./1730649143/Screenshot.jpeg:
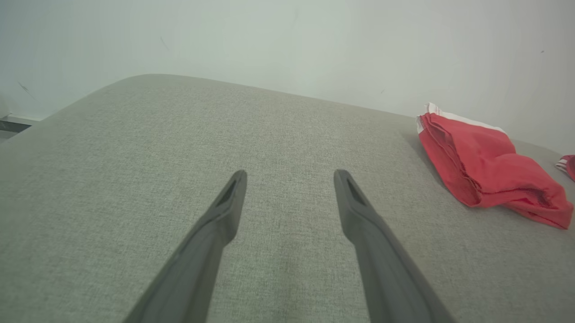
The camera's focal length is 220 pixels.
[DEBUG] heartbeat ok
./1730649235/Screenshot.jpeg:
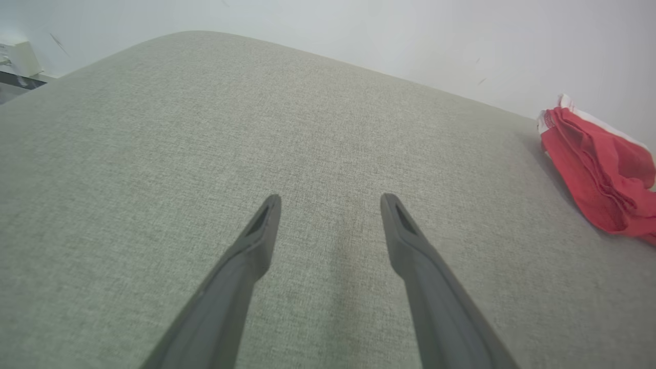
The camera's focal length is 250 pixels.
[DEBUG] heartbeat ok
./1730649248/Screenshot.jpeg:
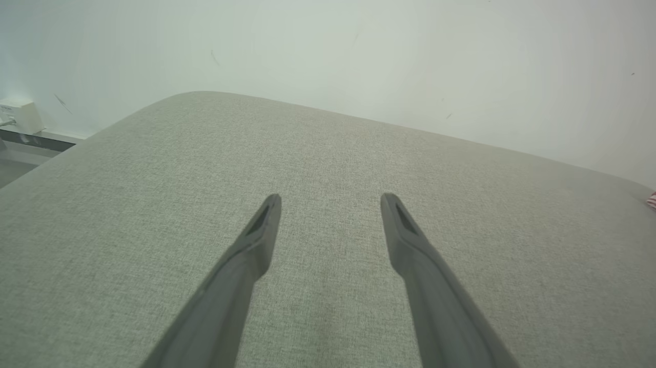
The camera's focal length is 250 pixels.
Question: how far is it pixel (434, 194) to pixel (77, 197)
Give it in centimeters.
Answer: 34.7 centimeters

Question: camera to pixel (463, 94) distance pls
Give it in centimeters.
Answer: 59.3 centimeters

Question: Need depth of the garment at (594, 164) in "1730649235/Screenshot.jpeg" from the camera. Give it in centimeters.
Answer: 21.2 centimeters

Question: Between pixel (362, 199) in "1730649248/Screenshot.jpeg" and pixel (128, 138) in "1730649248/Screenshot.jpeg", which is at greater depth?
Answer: pixel (128, 138) in "1730649248/Screenshot.jpeg"

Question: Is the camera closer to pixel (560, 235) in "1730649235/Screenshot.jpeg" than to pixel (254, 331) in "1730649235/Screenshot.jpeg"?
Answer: no

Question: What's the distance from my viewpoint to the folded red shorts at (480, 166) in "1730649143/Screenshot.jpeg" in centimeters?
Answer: 23.7 centimeters

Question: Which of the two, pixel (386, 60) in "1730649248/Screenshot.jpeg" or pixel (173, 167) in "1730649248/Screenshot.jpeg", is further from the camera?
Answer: pixel (386, 60) in "1730649248/Screenshot.jpeg"

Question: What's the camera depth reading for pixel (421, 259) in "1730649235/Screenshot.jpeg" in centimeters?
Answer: 7.4 centimeters

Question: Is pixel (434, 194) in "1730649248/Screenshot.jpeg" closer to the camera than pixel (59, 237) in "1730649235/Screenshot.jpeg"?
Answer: no

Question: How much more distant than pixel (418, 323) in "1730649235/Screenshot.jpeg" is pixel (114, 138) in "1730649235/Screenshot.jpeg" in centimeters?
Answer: 10.7 centimeters

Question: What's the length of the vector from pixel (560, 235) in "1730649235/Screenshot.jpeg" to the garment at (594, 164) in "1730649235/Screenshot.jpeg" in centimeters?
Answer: 8.2 centimeters

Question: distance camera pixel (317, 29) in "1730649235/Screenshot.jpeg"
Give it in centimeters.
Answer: 51.5 centimeters

